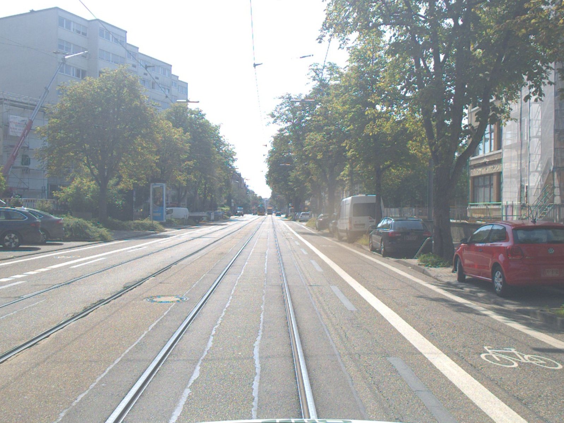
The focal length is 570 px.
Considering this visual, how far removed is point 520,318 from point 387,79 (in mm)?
13248

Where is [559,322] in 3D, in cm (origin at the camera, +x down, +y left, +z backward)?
(158, -416, -859)

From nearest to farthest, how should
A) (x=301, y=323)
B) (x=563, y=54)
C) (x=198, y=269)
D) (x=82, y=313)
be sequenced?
1. (x=301, y=323)
2. (x=82, y=313)
3. (x=563, y=54)
4. (x=198, y=269)

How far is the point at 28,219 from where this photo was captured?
2125 cm

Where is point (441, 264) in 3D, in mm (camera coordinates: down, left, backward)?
(1465, -4617, -16479)

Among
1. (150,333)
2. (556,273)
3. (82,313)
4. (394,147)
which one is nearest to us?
(150,333)

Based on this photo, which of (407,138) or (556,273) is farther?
(407,138)

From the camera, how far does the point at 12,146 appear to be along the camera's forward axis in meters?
57.9

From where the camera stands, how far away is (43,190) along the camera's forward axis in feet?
201

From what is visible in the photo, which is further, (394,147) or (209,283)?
(394,147)

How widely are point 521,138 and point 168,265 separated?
30.0 meters

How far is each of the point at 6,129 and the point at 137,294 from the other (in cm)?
5426

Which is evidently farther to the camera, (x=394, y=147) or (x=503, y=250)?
(x=394, y=147)

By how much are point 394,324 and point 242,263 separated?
9089mm

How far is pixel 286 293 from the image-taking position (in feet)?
34.7

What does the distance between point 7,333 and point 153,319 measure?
1.86 m

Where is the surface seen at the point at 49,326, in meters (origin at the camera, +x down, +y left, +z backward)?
(1.44, 3.03, -7.41)

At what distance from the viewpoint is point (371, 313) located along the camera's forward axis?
8.70 meters

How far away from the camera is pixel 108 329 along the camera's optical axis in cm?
725

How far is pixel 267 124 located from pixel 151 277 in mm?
37448

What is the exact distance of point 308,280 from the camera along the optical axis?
12554 millimetres

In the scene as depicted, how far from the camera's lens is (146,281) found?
12130mm

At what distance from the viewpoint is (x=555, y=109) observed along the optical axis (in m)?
32.0
